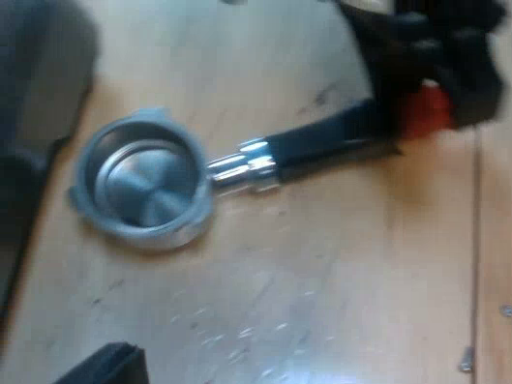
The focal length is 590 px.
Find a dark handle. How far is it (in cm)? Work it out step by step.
Location: (300, 150)
Edges: (274, 159), (382, 119)
Size in the image = √((382 - 274)² + (159 - 119)²) = 115 px
Actual size ≈ 6.0 cm
Distance from the camera = focal length × actual size / size in the image = 590 × 6.0 / 115 = 30.8 cm
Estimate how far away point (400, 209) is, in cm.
31.5
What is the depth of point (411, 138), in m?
0.305
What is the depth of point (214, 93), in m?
0.333
